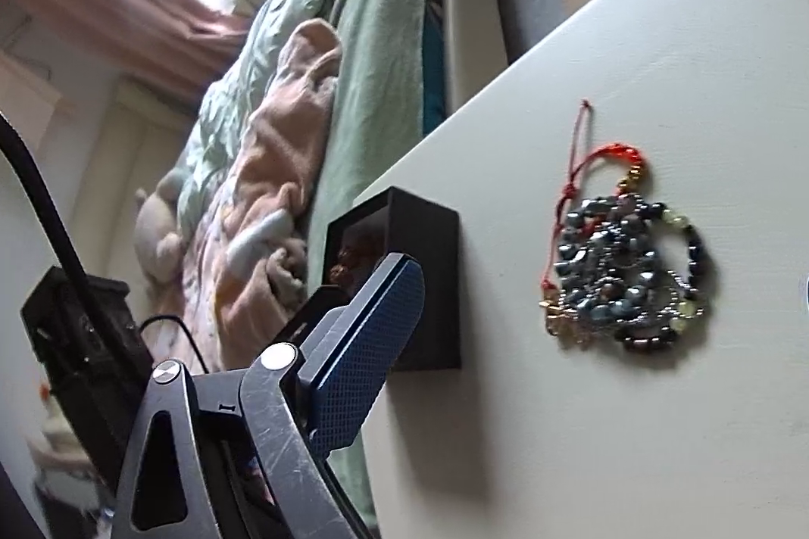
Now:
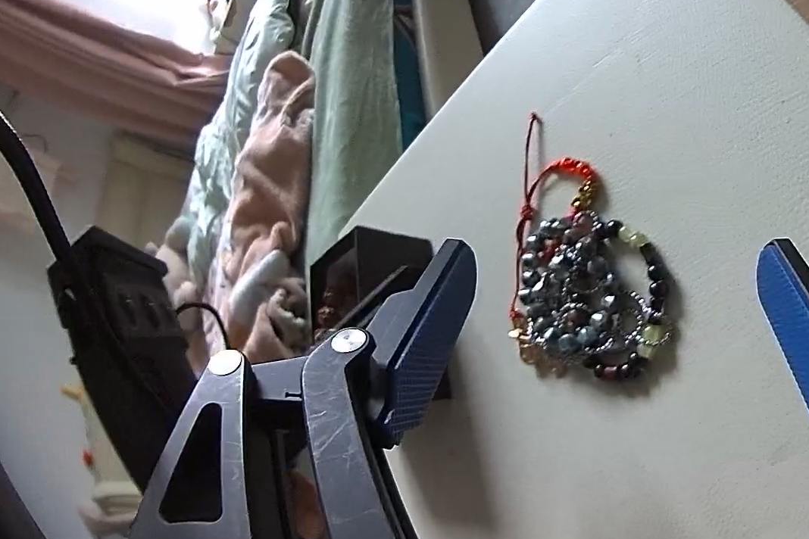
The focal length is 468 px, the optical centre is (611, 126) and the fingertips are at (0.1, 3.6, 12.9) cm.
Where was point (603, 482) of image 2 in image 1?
[616, 455]
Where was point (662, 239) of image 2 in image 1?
[704, 223]
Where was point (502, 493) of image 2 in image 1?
[503, 464]
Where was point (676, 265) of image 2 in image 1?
[715, 247]
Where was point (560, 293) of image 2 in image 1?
[596, 267]
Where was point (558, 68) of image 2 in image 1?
[612, 63]
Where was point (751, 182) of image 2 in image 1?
[793, 181]
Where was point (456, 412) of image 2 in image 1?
[463, 383]
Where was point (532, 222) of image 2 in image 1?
[574, 200]
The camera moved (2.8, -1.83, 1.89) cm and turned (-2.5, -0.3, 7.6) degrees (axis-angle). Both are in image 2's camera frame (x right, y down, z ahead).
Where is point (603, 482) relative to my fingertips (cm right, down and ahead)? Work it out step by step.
In image 1: (616, 455)
Lens distortion: too large to triangulate
Depth ~ 17.4 cm
Right of the camera ~ -0.4 cm
Down from the camera ~ 16.9 cm
From the fingertips = (right, down, depth) - fingertips = (-0.4, 16.9, 17.4) - (0.1, 3.6, 12.9) = (-0.5, 13.3, 4.5) cm
Is that point where the fingertips would close? no
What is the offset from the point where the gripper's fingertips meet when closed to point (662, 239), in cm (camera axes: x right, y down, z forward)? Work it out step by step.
In image 1: (704, 223)
Lens distortion: small
Corrected for the turn = (704, 223) rotated by (2.5, 0.3, -7.6) degrees = (716, 189)
Shift in x = 716 - 662 = 54 px
Pixels from centre = 716 - 611 = 105 px
Depth = (focal length * move right - pixels from centre * move ahead) / shift = (468 * 2.8 - 105 * 1.89) / 54 = (1310.4 - 198.45) / 54 = 1111.95 / 54 = 20.6 cm
Right of the camera = (x - centre x) * depth / focal length = (662 - 611) * 20.6 / 468 = 2.2 cm
Down from the camera = (y - centre y) * depth / focal length = (239 - 126) * 20.6 / 468 = 5.0 cm
From the fingertips = (right, down, depth) - fingertips = (2.2, 5.0, 20.6) - (0.1, 3.6, 12.9) = (2.1, 1.4, 7.7) cm
Is that point where the fingertips would close? no
